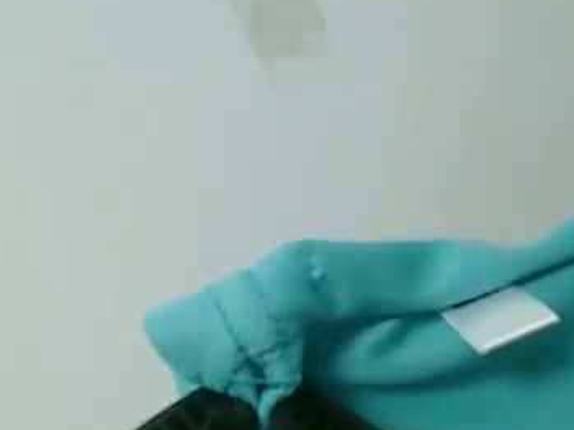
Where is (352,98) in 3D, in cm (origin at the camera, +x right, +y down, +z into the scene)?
(5.1, -9.0, 57.9)

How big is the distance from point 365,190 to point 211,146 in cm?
12.6

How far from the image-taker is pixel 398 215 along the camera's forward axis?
57.9 cm

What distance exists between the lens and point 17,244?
1.772ft

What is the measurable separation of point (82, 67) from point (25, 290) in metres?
0.17

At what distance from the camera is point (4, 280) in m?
0.53

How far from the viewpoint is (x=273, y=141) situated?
0.57 metres

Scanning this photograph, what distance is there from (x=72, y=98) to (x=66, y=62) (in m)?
0.03

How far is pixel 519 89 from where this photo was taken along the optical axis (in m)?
0.60

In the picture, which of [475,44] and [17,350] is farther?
[475,44]

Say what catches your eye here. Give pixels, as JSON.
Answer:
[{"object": "pinched hem", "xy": [252, 365]}]

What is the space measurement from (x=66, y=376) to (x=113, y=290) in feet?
0.24

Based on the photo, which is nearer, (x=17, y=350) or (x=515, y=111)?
(x=17, y=350)

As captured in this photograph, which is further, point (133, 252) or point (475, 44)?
point (475, 44)

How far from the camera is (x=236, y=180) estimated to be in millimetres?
561

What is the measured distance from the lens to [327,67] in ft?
1.88

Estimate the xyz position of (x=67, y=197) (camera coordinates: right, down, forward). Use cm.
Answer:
(-16.0, -1.3, 54.7)

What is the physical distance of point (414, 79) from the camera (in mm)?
589
